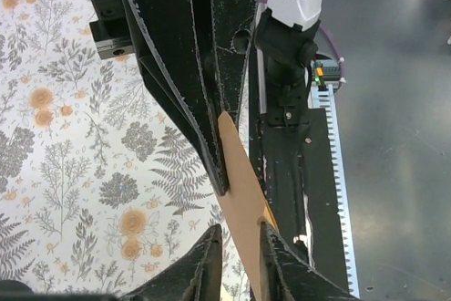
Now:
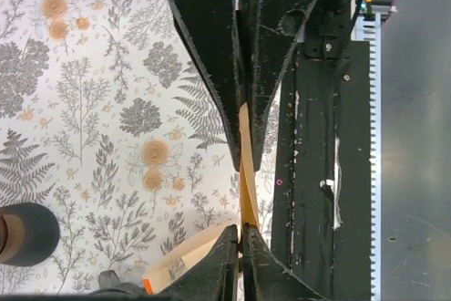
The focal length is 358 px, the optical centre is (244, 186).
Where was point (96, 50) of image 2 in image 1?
[77, 133]
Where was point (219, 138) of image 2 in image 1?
[193, 204]
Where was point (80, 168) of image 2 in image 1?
[60, 242]
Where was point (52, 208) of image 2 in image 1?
[30, 284]
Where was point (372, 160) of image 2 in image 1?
[340, 213]
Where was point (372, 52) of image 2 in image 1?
[328, 117]
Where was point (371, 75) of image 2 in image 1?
[330, 136]
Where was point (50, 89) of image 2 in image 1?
[34, 170]
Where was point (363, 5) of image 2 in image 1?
[316, 79]
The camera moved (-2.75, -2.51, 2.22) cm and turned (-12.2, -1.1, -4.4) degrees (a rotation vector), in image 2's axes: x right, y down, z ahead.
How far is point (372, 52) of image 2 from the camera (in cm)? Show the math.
In image 1: (328, 117)
Lens distortion: small
With the camera's turn undone = (328, 117) rotated by (12.2, 1.1, 4.4) degrees = (350, 40)
Shift in x = 350 - 372 = -22 px
Pixels from centre = 350 - 244 = 106 px
Depth = (focal length * move right - pixels from centre * move ahead) / shift = (358 * (-2.75) - 106 * 2.22) / (-22) = (-984.5 - 235.32) / (-22) = -1219.82 / (-22) = 55.4 cm
